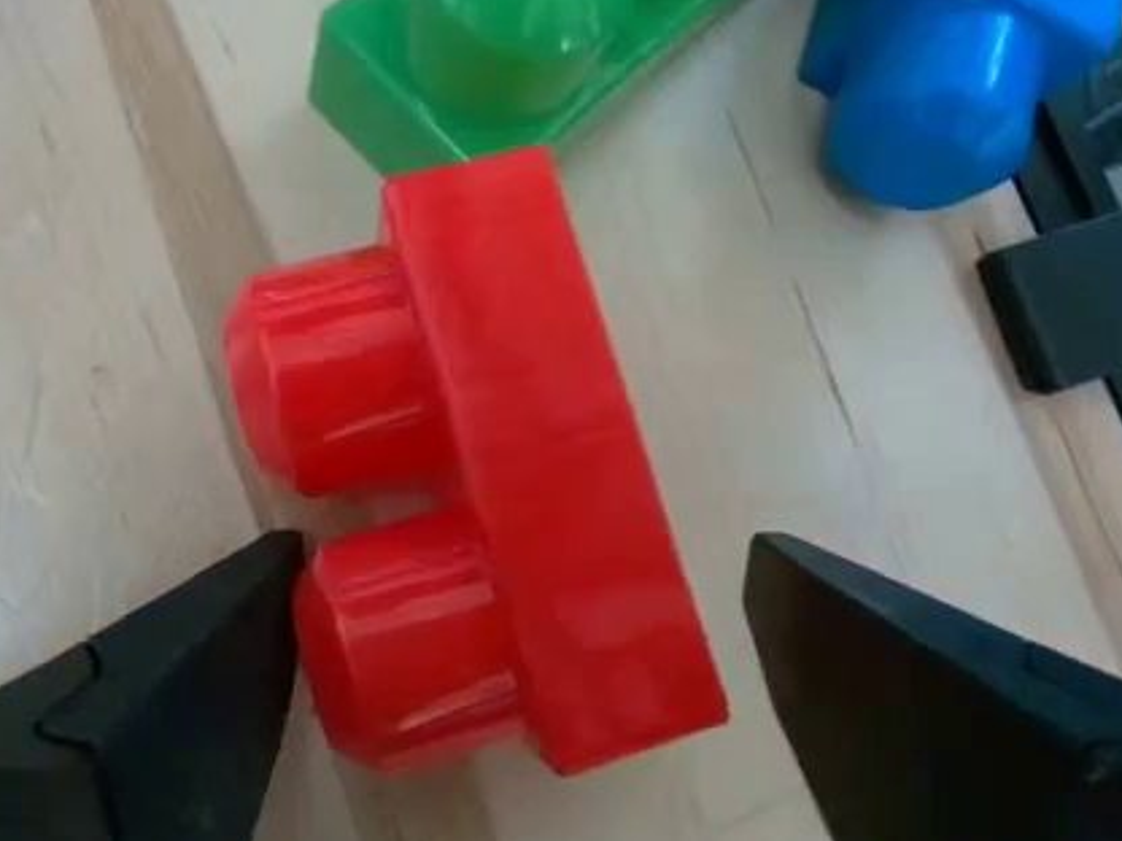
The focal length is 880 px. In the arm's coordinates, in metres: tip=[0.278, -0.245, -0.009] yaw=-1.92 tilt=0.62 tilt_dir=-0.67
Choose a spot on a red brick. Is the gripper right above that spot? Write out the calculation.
Red brick: pixel (519, 416)
Going straight down, the gripper lands at: (539, 575)
Error right in the picture ≈ -0.011 m
Error up in the picture ≈ 0.013 m
Picture right, in the arm's axes = (cos(yaw), sin(yaw)) = (cos(-1.92), sin(-1.92)) = (-0.342, -0.940)
Picture up, in the arm's axes = (-sin(yaw), cos(yaw)) = (0.940, -0.342)
Move = error right × picture right + error up × picture up = -0.011 × (-0.342, -0.940) + 0.013 × (0.940, -0.342) = (0.016, 0.006) m
New position = tip + move = (0.278, -0.245) + (0.016, 0.006) = (0.294, -0.239) m
Distance to move = √(0.016² + 0.006²) = 0.017 m
Lined up (within 0.02 m)? 0.017 < 0.02, so yes
